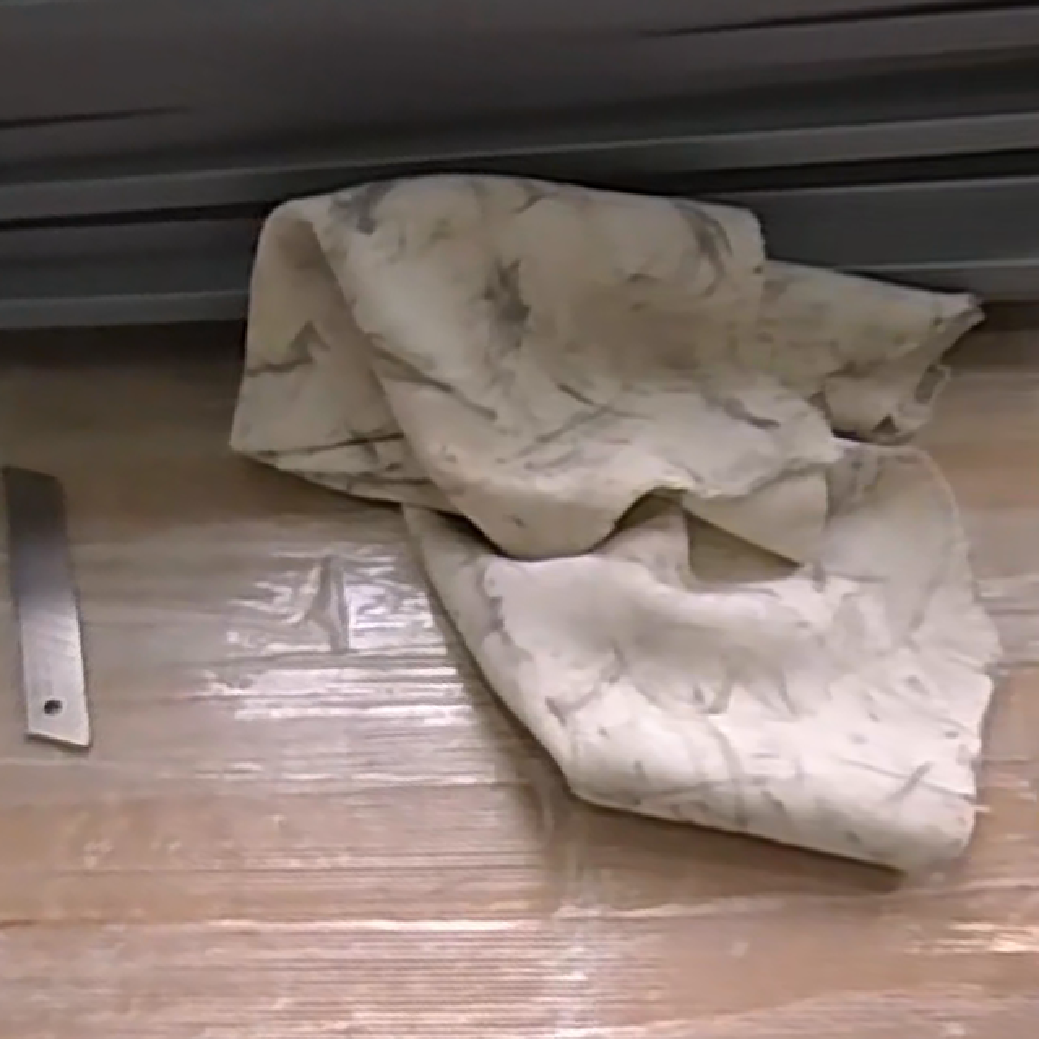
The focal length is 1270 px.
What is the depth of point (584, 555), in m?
0.294
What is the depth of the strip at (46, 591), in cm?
37.4
